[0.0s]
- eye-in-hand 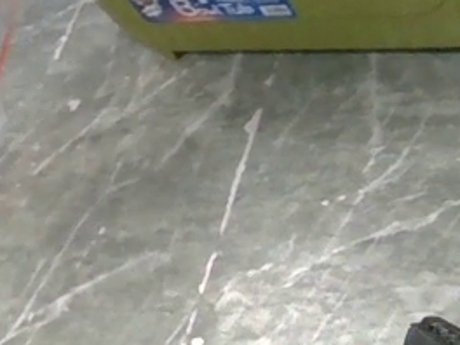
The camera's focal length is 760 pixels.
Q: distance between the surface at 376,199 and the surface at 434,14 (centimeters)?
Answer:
11.4 centimeters
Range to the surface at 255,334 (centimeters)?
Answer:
46.3 centimeters
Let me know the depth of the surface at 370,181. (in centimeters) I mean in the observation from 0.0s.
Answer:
48.3 centimeters
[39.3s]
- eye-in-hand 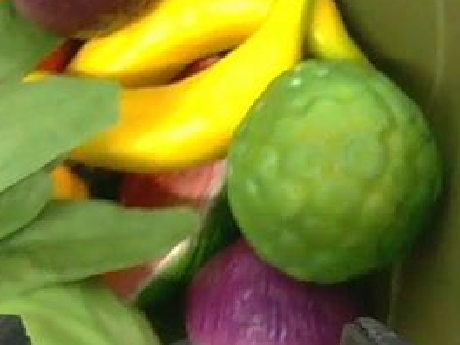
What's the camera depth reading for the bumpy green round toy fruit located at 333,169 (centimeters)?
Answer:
23.2 centimeters
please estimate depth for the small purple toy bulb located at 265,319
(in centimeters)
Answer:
26.7 centimeters
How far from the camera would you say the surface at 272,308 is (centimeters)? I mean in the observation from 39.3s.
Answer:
26.7 centimeters
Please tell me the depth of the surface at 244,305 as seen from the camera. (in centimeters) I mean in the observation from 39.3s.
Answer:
27.1 centimeters
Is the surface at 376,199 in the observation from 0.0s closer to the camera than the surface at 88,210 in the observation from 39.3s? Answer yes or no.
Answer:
No
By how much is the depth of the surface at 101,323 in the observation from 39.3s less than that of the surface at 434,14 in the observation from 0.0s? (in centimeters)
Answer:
20.6 centimeters
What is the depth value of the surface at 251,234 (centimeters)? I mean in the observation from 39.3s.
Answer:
25.3 centimeters
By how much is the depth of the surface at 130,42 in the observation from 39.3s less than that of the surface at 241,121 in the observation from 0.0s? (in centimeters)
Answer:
24.7 centimeters
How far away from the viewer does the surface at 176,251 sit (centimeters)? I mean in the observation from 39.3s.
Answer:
29.6 centimeters
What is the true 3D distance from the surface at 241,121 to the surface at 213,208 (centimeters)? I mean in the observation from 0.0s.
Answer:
7.1 centimeters
